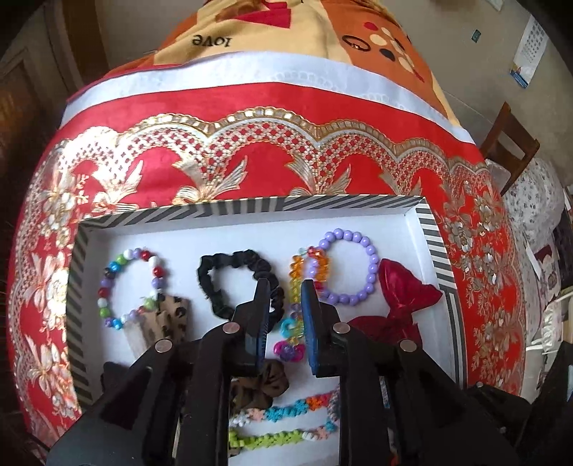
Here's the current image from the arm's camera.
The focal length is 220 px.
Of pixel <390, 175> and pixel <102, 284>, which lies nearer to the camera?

Pixel <102, 284>

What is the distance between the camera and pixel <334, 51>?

21.2 centimetres

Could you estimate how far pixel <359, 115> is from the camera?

22.0 centimetres

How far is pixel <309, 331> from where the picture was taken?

8.6 centimetres

